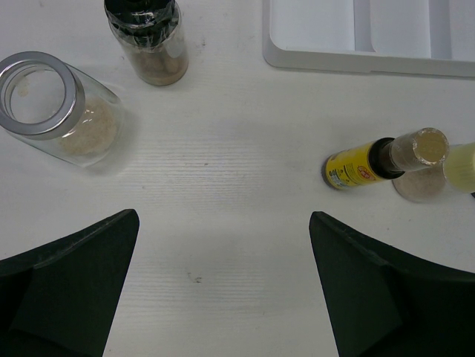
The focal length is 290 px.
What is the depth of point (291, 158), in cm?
34.2
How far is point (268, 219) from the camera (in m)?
0.333
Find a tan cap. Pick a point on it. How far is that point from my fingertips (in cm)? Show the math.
Where the fingertips would meet: at (223, 216), depth ≈ 14.9 cm
Tan cap: at (459, 165), depth ≈ 26.2 cm
Forward = object depth - fingertip depth = 26.2 - 14.9 = 11.3 cm
Right of the fingertips ≈ 21.1 cm
Down from the fingertips ≈ -3.3 cm
Distance = sqrt(forward^2 + right^2 + down^2) = sqrt(11.3^2 + 21.1^2 + (-3.3)^2) = 24.2 cm
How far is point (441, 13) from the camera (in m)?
0.367
